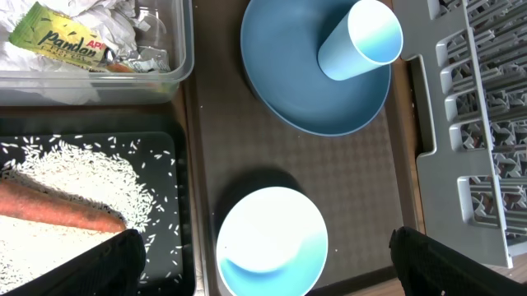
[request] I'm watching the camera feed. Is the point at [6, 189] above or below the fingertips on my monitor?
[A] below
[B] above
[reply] B
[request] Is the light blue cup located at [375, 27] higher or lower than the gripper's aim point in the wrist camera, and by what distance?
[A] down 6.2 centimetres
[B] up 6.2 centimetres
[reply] B
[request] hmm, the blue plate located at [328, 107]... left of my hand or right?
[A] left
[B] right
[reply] B
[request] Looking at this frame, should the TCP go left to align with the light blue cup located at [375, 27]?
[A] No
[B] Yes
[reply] A
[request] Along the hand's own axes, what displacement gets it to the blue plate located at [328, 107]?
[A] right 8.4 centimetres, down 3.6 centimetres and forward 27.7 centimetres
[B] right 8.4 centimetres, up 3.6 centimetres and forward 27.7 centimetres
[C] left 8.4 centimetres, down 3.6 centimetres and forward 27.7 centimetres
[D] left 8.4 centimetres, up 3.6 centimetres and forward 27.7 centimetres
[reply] A
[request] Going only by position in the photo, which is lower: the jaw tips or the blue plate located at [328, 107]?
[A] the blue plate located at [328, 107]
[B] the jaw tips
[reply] B
